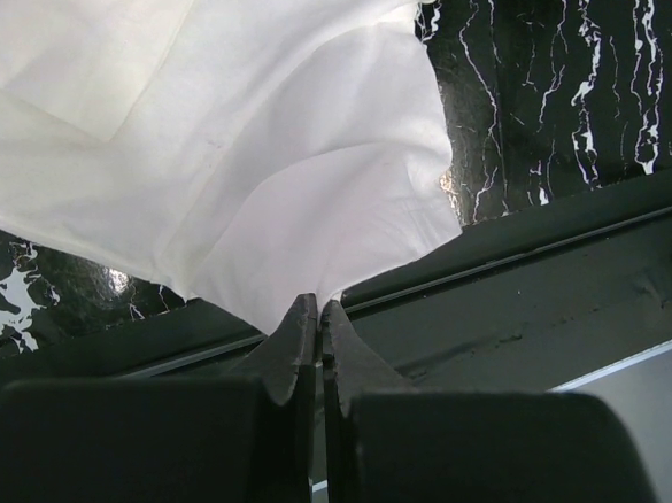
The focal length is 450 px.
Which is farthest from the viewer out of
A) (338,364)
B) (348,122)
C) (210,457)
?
(348,122)

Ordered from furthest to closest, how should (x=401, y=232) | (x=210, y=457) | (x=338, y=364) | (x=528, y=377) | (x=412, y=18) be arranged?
(x=528, y=377) > (x=412, y=18) > (x=401, y=232) > (x=338, y=364) > (x=210, y=457)

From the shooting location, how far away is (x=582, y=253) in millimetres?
367

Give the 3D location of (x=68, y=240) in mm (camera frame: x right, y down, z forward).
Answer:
(-152, -6, 249)

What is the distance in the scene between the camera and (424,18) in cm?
28.8

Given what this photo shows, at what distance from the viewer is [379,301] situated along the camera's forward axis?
325 mm

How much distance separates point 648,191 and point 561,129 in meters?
0.11

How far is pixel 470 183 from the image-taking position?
0.32 m

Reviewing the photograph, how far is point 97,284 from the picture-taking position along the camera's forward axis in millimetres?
263

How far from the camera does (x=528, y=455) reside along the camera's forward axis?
31 millimetres

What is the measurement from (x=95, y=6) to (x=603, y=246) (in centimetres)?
39.4

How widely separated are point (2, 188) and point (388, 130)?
0.685ft

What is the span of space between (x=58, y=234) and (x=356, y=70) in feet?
0.63

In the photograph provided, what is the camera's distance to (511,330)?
0.36 meters

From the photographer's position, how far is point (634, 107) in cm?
35.4

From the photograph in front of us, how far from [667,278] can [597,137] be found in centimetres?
15.5

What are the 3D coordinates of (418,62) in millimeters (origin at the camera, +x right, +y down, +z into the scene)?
(48, -109, 258)

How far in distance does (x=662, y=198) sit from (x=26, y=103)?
0.47 m

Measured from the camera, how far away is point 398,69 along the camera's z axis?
0.838ft

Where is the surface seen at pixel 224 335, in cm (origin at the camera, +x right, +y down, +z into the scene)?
(-7.4, 5.6, 29.4)

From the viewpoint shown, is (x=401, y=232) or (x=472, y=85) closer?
(x=401, y=232)

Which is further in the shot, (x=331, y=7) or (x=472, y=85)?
(x=472, y=85)
